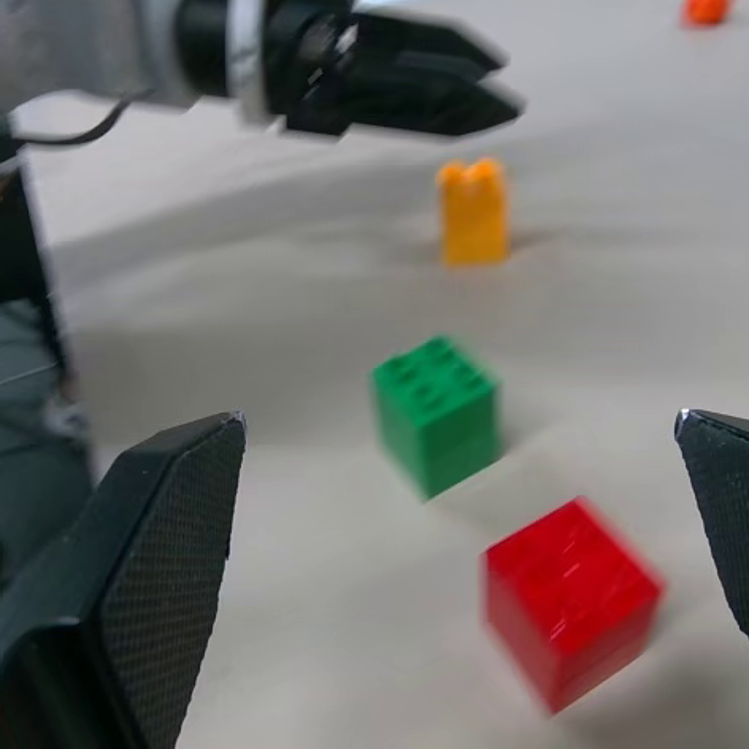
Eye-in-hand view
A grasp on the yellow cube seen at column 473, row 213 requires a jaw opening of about 31 mm.
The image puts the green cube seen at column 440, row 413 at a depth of 181 mm.
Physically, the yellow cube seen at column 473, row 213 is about 46 mm in length.
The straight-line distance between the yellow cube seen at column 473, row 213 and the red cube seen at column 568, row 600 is 195 mm.
